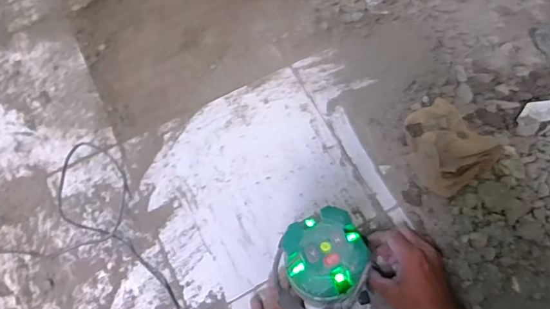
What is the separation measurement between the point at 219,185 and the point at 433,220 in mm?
326

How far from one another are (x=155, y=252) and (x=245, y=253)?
12.9 centimetres

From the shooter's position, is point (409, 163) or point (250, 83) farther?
point (250, 83)

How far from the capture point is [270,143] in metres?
0.682

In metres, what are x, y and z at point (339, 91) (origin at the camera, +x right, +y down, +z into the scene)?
(0.114, -0.109, 0.706)

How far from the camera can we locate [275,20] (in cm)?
78.9

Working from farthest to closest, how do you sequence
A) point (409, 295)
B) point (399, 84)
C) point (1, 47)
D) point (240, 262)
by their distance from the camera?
1. point (1, 47)
2. point (399, 84)
3. point (240, 262)
4. point (409, 295)

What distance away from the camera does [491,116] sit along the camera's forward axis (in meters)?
0.639

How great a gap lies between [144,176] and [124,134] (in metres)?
0.086

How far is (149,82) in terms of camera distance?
75.6cm

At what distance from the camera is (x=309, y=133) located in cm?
68.0

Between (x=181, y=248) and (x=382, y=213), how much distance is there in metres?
0.298

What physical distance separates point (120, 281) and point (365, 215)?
1.178 ft

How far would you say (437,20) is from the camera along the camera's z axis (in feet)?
2.403

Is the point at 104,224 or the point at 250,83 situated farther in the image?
the point at 250,83

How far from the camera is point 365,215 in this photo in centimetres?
62.1

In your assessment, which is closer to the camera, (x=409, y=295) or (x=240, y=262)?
(x=409, y=295)

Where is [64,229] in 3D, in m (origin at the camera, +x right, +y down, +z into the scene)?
(-0.301, 0.109, 0.667)

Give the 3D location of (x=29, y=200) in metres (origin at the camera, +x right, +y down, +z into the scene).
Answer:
(-0.363, 0.069, 0.695)

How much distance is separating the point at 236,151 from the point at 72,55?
366mm

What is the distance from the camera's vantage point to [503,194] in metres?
0.585

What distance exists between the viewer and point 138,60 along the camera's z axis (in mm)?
776

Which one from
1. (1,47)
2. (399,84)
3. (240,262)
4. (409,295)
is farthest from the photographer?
(1,47)
